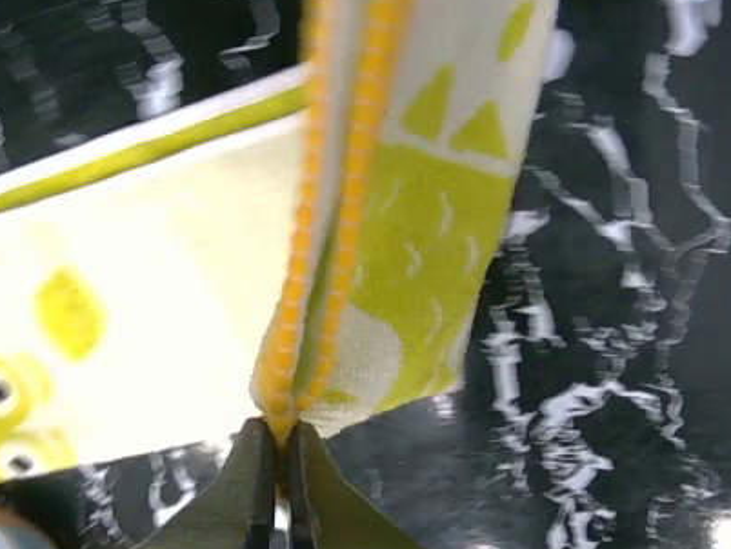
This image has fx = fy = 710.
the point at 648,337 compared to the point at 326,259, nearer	point at 326,259
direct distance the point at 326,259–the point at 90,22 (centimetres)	16
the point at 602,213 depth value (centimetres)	27
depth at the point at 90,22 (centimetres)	25
